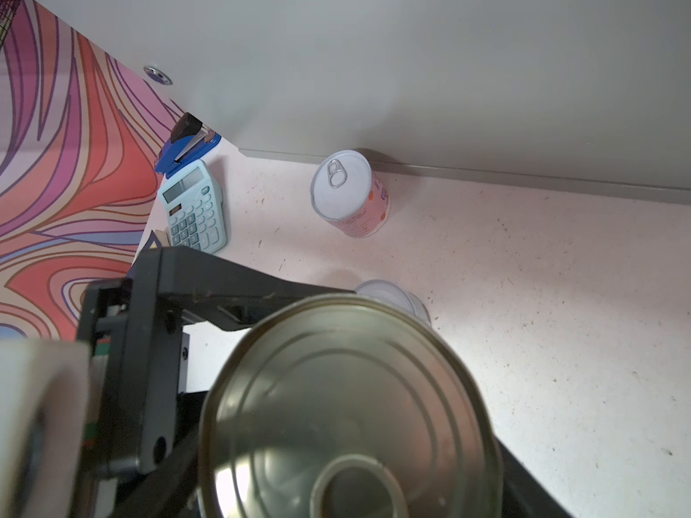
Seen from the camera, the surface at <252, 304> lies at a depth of 0.12 meters.
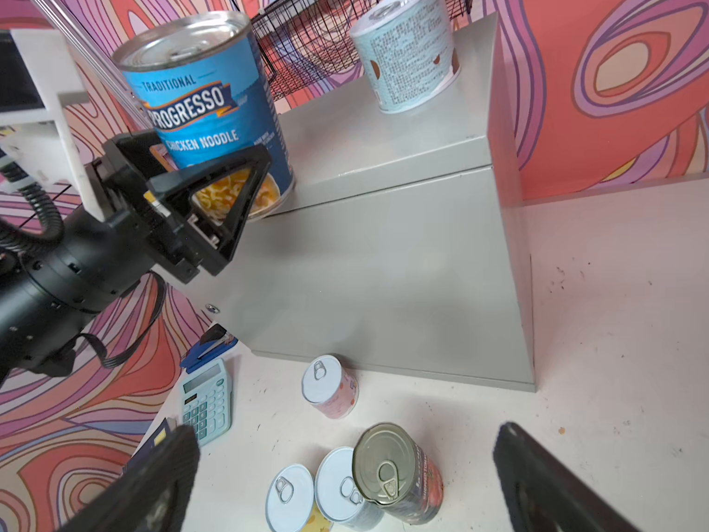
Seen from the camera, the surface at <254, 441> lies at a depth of 0.55 meters.
